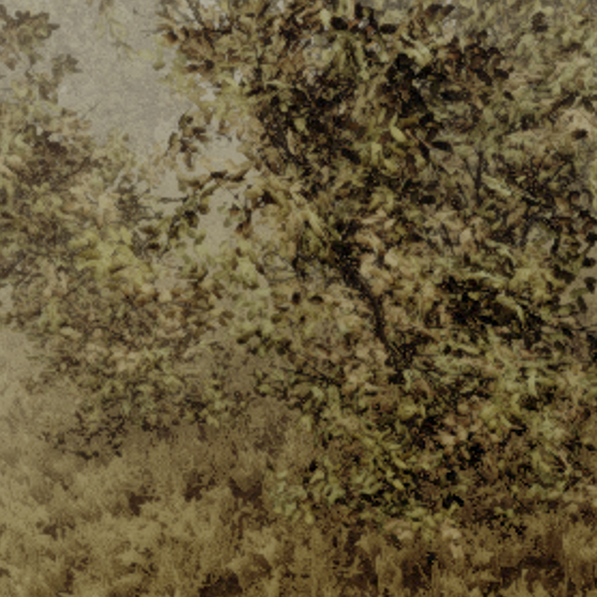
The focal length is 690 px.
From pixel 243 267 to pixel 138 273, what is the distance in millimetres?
542

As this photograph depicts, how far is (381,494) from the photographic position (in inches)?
140

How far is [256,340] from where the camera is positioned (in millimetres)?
7331

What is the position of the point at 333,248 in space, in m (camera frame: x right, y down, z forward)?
(0.15, -0.17, 2.79)

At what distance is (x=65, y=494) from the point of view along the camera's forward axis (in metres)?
5.83

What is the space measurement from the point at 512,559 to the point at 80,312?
3.57m

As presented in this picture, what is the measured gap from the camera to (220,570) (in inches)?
198

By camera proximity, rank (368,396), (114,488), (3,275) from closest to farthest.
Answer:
(368,396)
(3,275)
(114,488)

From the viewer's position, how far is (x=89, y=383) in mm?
5552

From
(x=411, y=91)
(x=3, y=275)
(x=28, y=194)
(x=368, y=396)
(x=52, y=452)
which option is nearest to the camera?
(x=411, y=91)

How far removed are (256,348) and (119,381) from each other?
2436mm

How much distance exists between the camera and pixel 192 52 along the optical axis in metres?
3.35

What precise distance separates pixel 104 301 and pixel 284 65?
8.76 ft

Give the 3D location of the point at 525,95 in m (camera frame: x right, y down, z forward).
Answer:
(1.19, -1.01, 3.80)

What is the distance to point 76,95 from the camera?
12630 millimetres

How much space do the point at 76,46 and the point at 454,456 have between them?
1054 cm

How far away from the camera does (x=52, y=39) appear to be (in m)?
11.3

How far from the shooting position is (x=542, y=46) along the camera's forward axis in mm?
4040

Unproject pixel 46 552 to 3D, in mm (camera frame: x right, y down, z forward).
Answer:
(-2089, 2130, 5495)

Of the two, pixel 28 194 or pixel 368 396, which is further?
pixel 28 194

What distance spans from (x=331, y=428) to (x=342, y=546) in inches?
66.4

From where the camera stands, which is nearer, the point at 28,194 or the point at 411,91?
the point at 411,91
